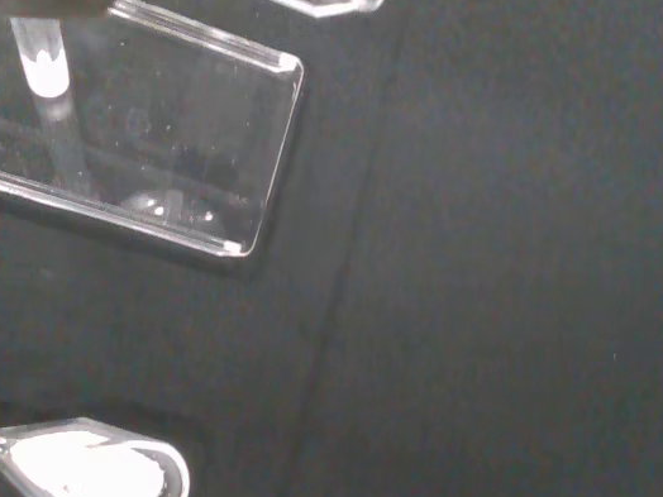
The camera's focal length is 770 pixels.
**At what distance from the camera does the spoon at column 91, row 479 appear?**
28 cm.

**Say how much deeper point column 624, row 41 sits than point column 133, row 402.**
10 cm.

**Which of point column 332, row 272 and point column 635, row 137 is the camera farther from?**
Point column 635, row 137.

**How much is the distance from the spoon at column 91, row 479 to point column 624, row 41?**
33 cm.

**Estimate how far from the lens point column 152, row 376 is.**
31 cm.

